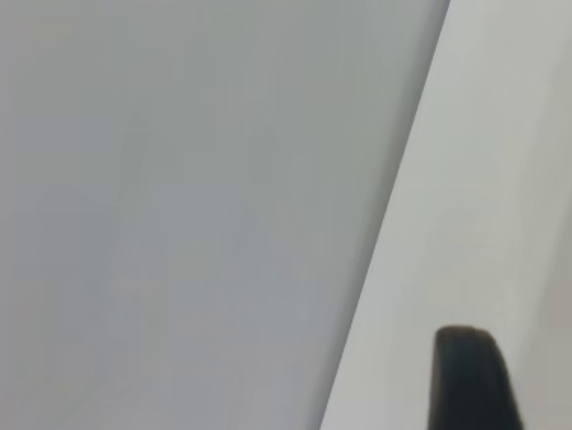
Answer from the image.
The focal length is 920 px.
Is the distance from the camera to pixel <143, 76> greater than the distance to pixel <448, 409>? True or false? true
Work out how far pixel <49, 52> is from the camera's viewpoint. 55.6 centimetres
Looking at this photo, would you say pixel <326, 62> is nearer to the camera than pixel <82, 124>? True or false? false
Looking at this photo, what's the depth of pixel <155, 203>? 62.3 centimetres
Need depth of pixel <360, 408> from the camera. 69.7 centimetres
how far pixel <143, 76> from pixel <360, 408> 29.4 centimetres
